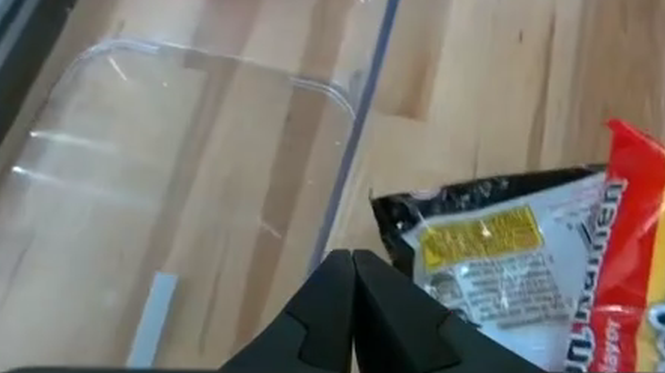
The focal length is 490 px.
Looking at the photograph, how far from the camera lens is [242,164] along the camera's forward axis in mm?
201

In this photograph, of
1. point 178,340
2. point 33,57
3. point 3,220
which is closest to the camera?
point 178,340

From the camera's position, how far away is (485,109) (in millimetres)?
203

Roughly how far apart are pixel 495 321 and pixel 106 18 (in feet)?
0.72

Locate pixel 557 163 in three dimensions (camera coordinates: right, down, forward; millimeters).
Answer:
(87, -9, 193)

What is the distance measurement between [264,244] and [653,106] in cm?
16.5

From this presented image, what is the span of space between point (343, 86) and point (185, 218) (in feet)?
0.28

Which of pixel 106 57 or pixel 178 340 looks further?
pixel 106 57

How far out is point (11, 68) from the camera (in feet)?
0.70

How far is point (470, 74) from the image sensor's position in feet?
0.69

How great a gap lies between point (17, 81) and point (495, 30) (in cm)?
21.7

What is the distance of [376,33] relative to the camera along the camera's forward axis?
221 mm

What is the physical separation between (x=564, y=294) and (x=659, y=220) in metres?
0.03

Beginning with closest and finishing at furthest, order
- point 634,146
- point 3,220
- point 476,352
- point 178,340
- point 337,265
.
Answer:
point 476,352
point 337,265
point 634,146
point 178,340
point 3,220

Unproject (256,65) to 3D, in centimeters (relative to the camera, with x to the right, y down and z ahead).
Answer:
(-3.5, -5.5, 21.9)

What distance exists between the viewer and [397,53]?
216mm

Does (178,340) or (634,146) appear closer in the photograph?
(634,146)

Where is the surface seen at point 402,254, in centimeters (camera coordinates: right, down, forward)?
(2.2, 2.2, 15.8)

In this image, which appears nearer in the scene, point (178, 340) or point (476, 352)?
point (476, 352)

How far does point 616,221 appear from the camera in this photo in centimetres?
12.6

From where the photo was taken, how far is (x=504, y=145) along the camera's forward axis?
0.20 meters

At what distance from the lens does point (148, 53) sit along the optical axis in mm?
225

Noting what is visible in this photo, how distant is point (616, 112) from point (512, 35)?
0.05 m
